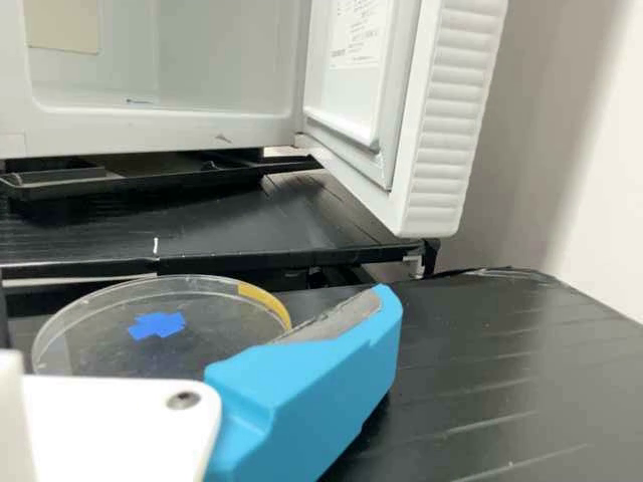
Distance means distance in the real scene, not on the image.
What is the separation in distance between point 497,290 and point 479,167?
0.469ft

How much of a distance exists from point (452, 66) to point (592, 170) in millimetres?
125

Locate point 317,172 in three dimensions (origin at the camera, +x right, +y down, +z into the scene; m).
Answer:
(-0.008, -0.085, 0.547)

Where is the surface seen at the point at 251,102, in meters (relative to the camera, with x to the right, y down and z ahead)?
(-0.089, -0.169, 0.538)

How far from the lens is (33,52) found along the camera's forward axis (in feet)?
1.756

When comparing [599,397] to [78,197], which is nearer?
[599,397]

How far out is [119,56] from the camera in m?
0.606

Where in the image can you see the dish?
(95, 320)

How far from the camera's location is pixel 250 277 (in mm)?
305

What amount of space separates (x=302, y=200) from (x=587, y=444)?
1.032ft

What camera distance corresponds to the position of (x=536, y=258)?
31.2 centimetres

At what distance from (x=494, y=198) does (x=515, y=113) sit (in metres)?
0.064

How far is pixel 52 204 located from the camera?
347 millimetres

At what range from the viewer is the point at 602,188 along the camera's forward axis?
0.863 feet

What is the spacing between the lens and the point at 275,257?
0.295 meters

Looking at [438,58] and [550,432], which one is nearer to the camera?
[550,432]

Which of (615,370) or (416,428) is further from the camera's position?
(615,370)

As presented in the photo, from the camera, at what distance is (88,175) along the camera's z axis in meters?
0.350
